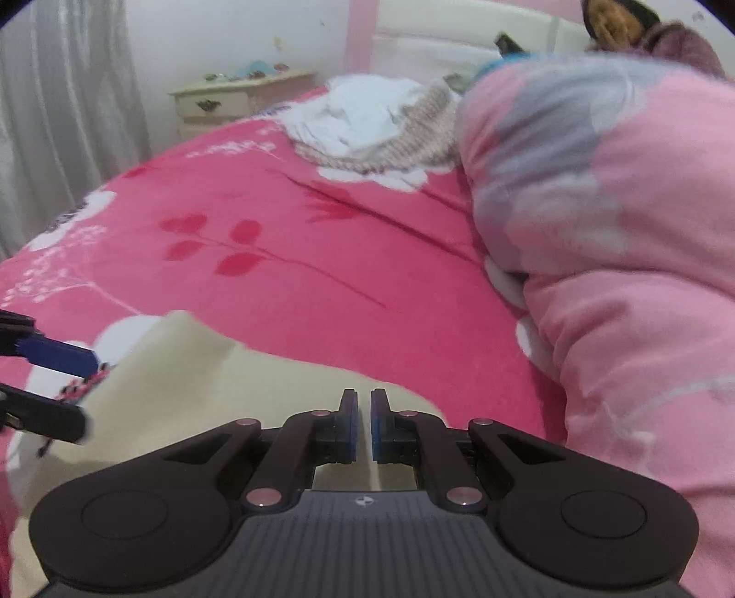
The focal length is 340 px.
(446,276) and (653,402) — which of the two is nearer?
(653,402)

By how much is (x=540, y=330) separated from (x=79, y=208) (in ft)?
2.470

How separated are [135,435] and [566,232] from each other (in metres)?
0.291

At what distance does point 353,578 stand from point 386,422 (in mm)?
68

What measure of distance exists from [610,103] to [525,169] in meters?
0.093

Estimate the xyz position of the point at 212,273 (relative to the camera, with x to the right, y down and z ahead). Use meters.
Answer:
(-0.165, -0.044, 0.346)

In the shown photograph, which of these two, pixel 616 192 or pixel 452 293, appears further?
pixel 452 293

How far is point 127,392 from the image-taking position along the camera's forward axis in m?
0.167

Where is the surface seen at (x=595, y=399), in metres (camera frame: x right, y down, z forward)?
(0.120, 0.044, 0.145)

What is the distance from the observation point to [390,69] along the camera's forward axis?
1.032 meters

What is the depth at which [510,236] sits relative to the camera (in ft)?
0.903

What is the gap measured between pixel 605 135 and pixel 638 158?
0.032 meters

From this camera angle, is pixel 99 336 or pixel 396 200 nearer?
pixel 99 336

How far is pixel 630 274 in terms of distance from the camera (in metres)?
0.150

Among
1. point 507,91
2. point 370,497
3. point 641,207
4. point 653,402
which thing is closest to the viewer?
point 370,497

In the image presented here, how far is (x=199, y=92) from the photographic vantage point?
109.2 cm

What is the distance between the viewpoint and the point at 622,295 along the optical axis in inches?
5.77

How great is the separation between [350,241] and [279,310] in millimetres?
125

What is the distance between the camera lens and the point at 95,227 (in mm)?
415

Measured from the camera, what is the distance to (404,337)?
11.30 inches

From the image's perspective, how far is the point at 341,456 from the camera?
0.310ft

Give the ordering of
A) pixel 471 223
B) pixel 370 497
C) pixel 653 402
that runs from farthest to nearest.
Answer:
1. pixel 471 223
2. pixel 653 402
3. pixel 370 497

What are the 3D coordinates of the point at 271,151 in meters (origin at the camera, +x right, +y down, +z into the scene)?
(-0.179, -0.314, 0.593)
